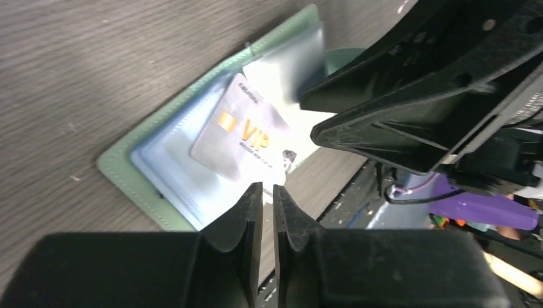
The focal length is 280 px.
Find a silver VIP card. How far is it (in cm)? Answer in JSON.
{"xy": [238, 147], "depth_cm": 16.9}
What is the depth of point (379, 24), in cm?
28.0
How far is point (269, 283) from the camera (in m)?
0.259
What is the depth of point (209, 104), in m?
0.148
